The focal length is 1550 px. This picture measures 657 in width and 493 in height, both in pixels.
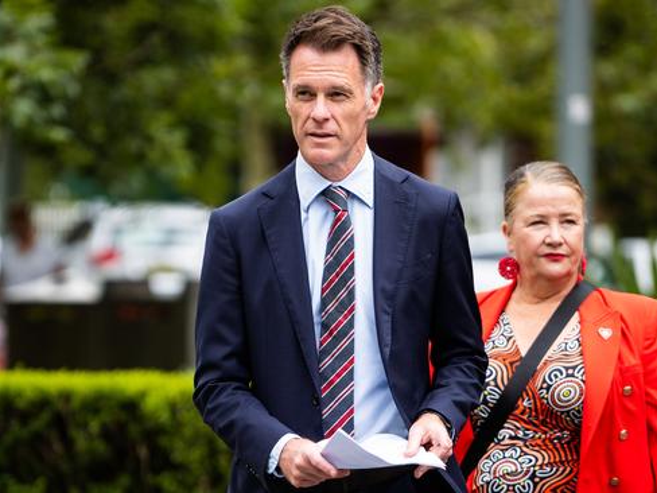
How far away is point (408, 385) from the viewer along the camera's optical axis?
3553 mm

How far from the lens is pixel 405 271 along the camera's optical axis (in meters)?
3.58

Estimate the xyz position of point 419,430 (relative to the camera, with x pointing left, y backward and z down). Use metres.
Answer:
(-0.20, -3.41, 0.41)

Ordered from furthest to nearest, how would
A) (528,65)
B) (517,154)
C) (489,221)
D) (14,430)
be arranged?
1. (517,154)
2. (489,221)
3. (528,65)
4. (14,430)

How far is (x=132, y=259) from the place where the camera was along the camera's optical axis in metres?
23.7

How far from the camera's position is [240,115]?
76.5 feet

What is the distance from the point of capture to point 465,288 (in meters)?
3.67

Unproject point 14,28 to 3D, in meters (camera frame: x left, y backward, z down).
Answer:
(2.16, -10.69, -1.49)

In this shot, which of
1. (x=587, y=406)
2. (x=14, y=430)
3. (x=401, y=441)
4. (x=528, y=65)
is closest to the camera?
(x=401, y=441)

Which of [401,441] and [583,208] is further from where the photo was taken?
[583,208]

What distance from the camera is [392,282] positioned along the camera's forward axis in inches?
140

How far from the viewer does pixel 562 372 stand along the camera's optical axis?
4.20 m

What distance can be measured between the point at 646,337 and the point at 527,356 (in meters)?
0.35

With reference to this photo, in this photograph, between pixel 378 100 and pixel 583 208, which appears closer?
pixel 378 100

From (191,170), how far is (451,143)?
63.4 ft

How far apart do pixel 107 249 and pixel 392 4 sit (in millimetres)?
5972

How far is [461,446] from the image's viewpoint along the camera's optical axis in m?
4.23

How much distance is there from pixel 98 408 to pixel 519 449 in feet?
12.0

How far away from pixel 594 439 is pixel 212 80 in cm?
1181

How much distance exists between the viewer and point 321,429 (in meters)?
3.50

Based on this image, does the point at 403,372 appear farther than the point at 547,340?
No

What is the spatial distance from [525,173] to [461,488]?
109 cm

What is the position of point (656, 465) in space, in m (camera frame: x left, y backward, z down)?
(-0.88, -4.15, 0.59)
